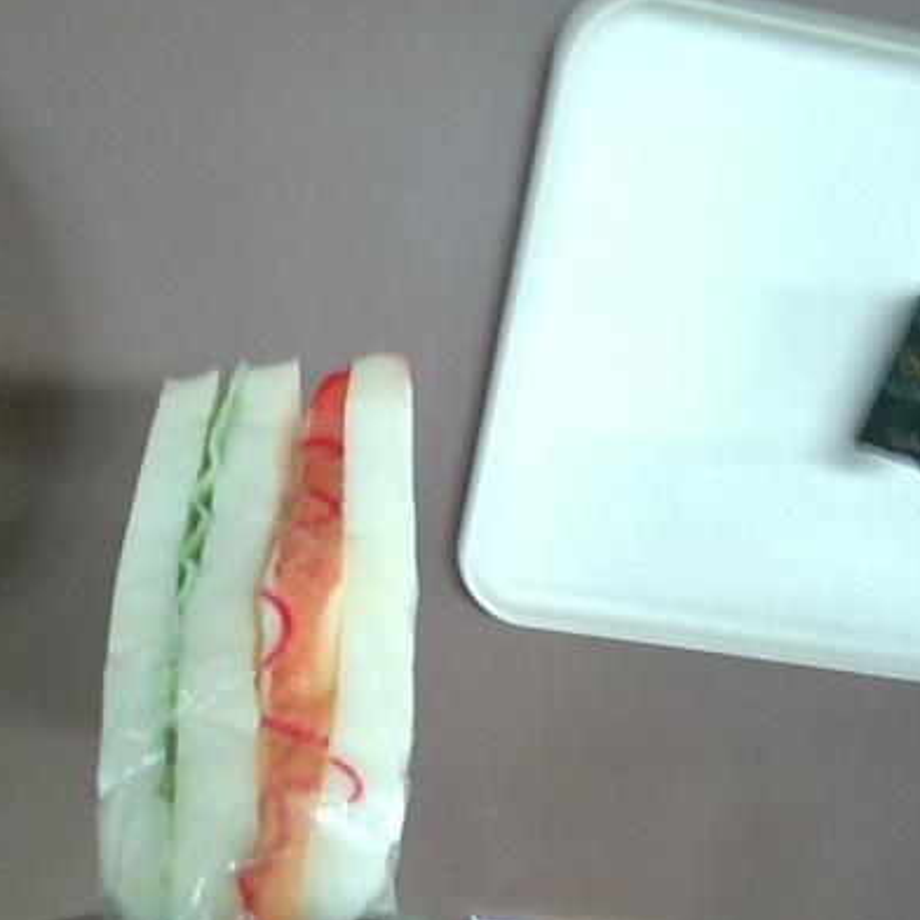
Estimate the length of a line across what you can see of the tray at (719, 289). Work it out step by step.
Physical size ≈ 27.8 cm
Edges: (782, 660), (871, 28)
Size in the image = √((871 - 782)² + (660 - 28)²) = 638 px
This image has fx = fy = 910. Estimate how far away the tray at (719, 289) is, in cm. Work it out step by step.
Depth = focal length × physical size / size in the image = 910 × 27.8 / 638 = 39.7 cm
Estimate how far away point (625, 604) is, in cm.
42.7
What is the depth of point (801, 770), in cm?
45.8
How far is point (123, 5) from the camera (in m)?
0.351
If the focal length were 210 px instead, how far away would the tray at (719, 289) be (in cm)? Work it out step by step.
Depth = focal length × physical size / size in the image = 210 × 27.8 / 638 = 9.2 cm
